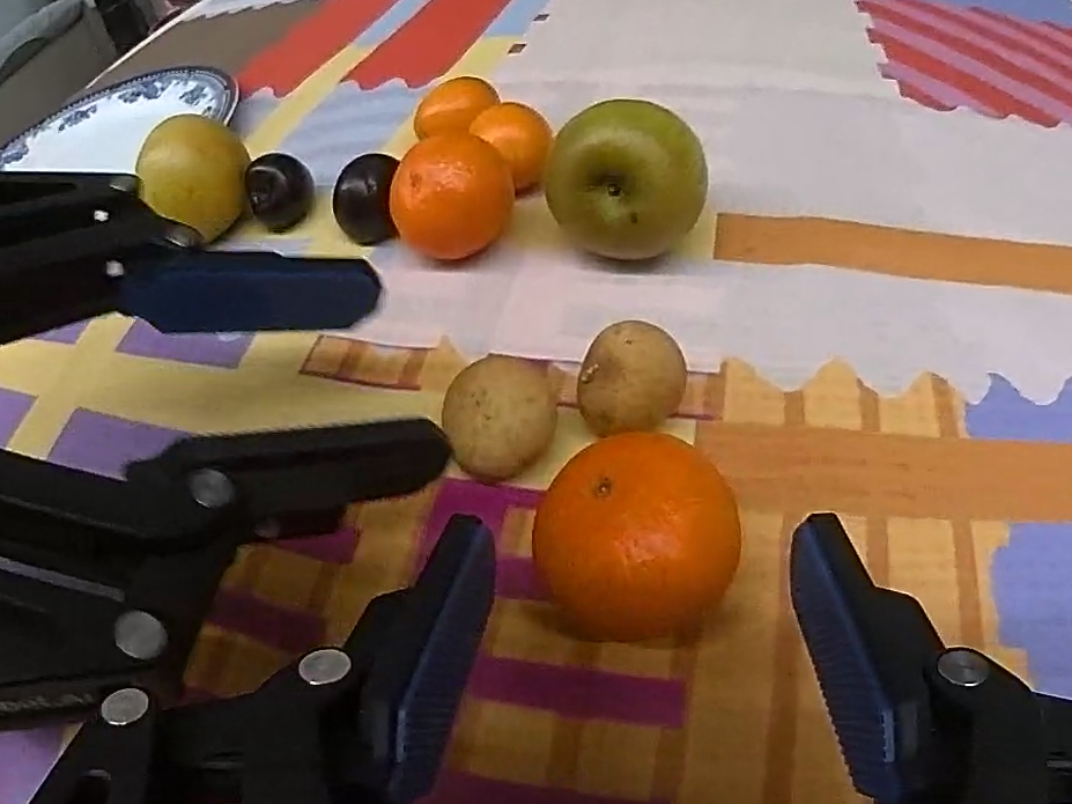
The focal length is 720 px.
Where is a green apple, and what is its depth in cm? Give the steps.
Position in the image: (628, 170)
Edge pixels: (544, 179), (707, 179)
Span in pixels = 707 - 544 = 163 px
Real span ~ 4.7 cm
Depth = focal length * real span / span in pixels = 720 * 4.7 / 163 = 20.8 cm
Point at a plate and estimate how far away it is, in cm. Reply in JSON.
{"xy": [95, 134], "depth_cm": 31.4}
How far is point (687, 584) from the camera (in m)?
0.121
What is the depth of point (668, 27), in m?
0.361
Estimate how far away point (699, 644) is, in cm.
13.7
